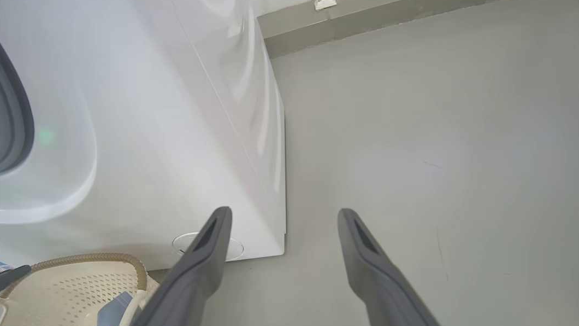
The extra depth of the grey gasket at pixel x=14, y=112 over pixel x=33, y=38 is 5 cm.
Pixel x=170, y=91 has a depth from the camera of 20 cm.
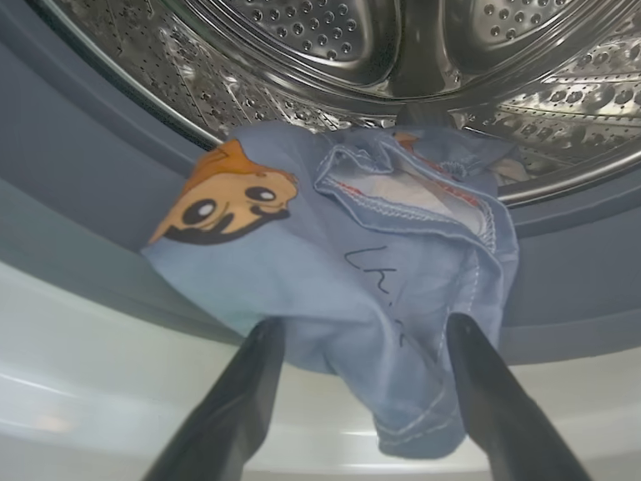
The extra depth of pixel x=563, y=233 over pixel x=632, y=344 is 4 cm.
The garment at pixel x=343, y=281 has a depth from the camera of 10 cm.
